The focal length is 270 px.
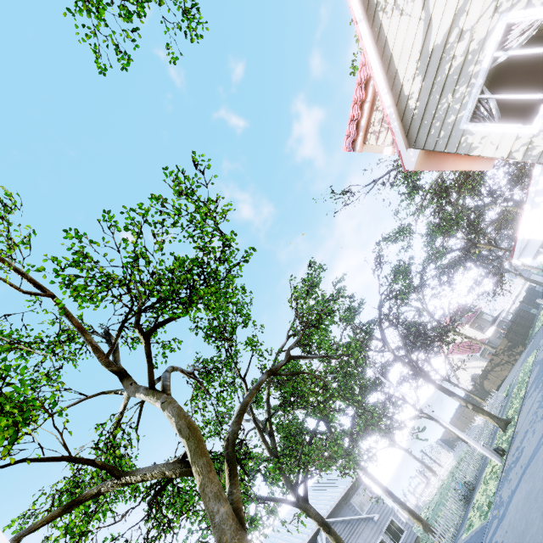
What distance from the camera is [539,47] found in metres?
7.38

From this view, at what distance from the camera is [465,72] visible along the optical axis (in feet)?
19.5

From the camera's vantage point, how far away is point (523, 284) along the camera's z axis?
5116 centimetres

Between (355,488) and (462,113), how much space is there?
102 ft

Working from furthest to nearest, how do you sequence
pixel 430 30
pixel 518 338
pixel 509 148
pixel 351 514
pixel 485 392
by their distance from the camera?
pixel 485 392
pixel 518 338
pixel 351 514
pixel 430 30
pixel 509 148

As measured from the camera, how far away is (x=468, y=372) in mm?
40562

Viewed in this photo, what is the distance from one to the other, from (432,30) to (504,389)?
37.4m

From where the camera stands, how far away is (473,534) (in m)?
13.0

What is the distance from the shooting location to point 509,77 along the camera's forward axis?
26.0 ft

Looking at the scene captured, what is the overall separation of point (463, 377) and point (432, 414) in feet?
101

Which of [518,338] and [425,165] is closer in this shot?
[425,165]

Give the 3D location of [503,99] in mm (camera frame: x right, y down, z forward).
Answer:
(6938, -5137, 8117)

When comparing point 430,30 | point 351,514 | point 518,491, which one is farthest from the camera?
point 351,514

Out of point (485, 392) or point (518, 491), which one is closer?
point (518, 491)

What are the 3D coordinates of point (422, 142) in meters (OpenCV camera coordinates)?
(3.82, -3.24, 6.84)

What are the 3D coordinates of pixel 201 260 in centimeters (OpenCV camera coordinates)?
(-201, -30, 780)

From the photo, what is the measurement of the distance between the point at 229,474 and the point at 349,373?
16.0 meters

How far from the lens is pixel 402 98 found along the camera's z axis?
6.94 metres

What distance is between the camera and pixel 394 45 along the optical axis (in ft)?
22.3

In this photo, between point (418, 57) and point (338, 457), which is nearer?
point (418, 57)

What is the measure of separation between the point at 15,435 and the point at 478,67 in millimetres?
10931

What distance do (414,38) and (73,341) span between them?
13.2m

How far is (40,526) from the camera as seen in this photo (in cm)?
602
